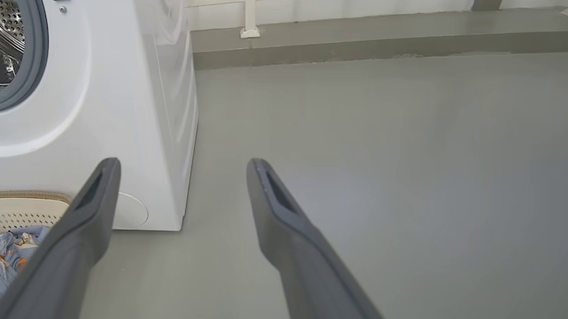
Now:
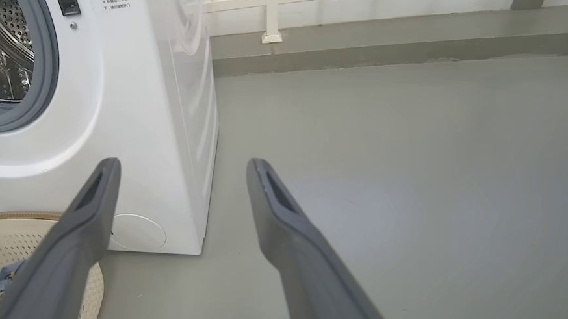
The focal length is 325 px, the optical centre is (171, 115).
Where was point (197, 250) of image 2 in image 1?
[177, 227]
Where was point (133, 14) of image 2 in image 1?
[119, 0]
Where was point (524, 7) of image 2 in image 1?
[483, 8]
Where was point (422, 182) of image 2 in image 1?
[382, 165]
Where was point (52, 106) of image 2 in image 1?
[41, 87]
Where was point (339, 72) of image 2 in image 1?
[312, 66]
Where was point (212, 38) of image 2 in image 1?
[193, 32]
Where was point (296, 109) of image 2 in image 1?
[271, 100]
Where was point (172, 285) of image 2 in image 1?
[152, 259]
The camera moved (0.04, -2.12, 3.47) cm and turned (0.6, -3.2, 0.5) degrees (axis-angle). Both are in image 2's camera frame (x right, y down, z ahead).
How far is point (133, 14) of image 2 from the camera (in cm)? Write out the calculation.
Match in image 1: (119, 0)
Lens distortion: small
With the camera's turn undone = (119, 0) rotated by (-0.6, 3.2, -0.5) degrees = (137, 5)
Shift in y = 5 - 14 = -9 px, too small to triangulate
Estimated depth ≈ 32.7 cm
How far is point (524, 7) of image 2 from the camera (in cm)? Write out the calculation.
Match in image 1: (483, 8)
Lens distortion: too large to triangulate
Estimated depth ≈ 98.8 cm
